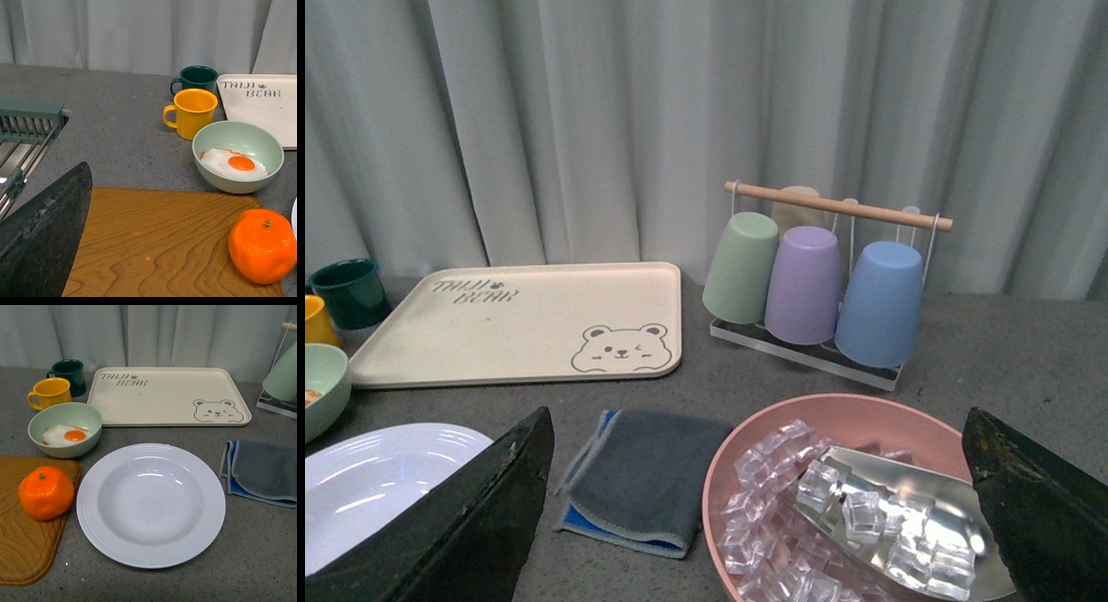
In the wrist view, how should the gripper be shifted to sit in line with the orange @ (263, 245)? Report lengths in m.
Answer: 0.06 meters to the right and 0.21 meters down
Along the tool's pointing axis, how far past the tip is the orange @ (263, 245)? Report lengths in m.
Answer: 0.13 meters
